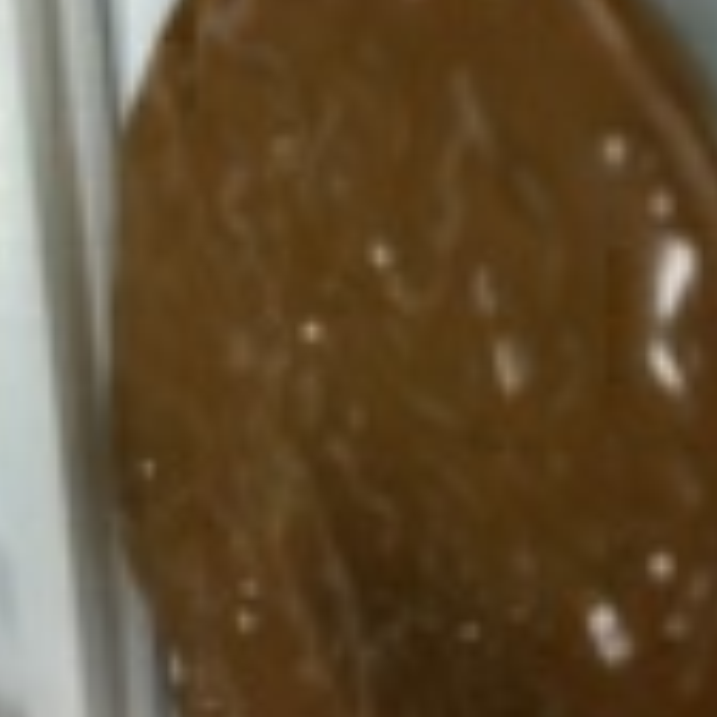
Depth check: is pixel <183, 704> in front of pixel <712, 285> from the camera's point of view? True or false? false
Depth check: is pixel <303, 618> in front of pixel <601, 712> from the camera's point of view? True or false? false
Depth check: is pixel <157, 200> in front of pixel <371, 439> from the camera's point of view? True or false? false
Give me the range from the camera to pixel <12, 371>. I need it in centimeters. ~11.0 centimeters
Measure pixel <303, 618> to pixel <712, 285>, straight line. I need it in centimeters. ~4.6 centimeters
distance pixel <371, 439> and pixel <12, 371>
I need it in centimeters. ~4.4 centimeters
